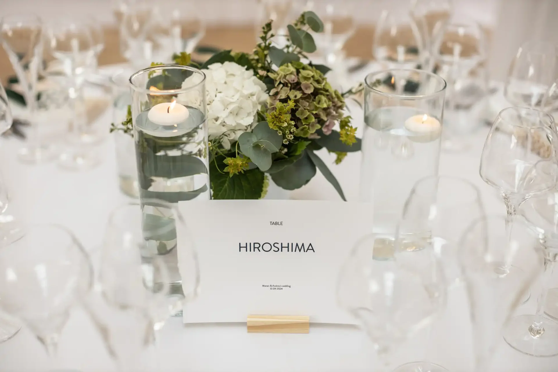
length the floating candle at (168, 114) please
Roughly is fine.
5 cm
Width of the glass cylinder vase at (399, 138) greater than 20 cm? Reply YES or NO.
NO
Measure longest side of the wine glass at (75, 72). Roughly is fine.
23 cm
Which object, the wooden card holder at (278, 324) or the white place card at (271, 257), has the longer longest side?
The white place card
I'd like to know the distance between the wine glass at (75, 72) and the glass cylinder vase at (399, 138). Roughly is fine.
59 cm
